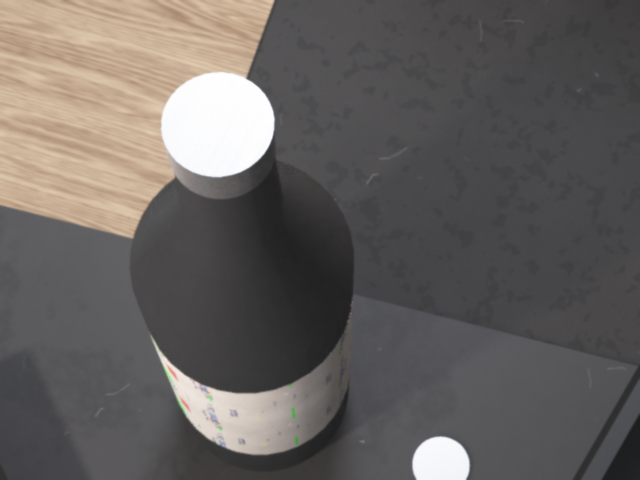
- distance between the bottle @ <245, 282> and the spot at <408, 187>: 26.4 centimeters.
- direct distance the spot at <344, 385>–the spot at <227, 434>: 5.4 centimeters.
- measured depth of the spot at <227, 434>: 61.4 centimeters.
- the bottle @ <245, 282> or the spot at <408, 187> farther away: The spot at <408, 187>.
